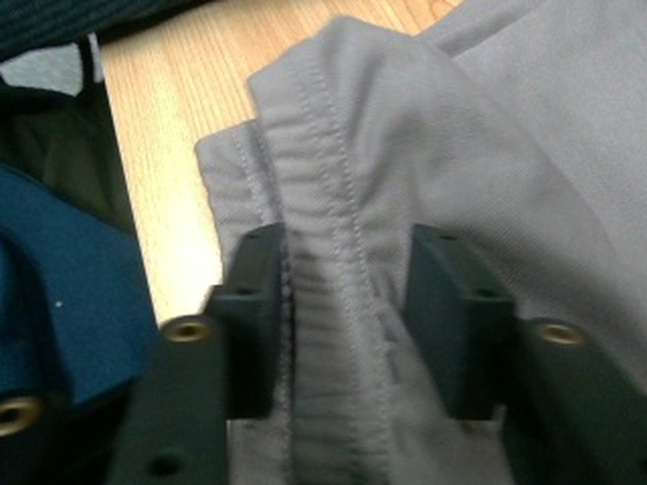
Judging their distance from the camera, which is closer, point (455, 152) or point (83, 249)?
point (455, 152)

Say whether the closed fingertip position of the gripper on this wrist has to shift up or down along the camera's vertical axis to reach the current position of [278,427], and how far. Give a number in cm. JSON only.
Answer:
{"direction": "down", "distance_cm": 3.3}

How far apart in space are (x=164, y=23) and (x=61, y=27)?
0.132 feet

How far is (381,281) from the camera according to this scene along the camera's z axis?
4.12 inches

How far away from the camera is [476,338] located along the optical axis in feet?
0.243

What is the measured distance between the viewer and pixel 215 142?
0.470 feet

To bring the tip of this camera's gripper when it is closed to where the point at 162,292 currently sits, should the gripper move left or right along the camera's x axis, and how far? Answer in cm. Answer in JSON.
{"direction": "left", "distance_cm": 5.1}

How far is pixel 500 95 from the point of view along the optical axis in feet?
0.443

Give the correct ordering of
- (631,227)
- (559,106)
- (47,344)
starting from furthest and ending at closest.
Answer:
(47,344), (559,106), (631,227)

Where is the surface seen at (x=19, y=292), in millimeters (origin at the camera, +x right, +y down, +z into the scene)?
(-120, 19, 166)

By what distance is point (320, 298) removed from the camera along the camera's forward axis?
4.01 inches

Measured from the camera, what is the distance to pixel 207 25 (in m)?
0.174

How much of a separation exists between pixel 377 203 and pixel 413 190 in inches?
0.45

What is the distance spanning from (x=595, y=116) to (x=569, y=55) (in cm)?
2.6

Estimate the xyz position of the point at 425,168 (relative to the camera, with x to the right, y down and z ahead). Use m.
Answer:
(0.028, -0.020, 0.121)

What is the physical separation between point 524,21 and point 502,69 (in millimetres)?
28

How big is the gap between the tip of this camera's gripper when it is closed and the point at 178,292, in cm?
4.8

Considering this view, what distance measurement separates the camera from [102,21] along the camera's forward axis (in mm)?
155

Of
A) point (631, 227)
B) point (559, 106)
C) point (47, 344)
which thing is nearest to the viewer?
point (631, 227)

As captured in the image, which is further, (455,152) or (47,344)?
(47,344)

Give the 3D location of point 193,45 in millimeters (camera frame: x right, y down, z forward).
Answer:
(-51, -78, 170)

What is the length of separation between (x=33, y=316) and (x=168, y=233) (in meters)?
0.078

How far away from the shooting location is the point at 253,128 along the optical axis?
135 millimetres

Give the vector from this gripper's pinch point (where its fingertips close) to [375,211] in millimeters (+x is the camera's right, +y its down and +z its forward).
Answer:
(10, -14, 0)

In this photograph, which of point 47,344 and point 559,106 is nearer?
point 559,106

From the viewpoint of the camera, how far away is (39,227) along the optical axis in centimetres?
18.4
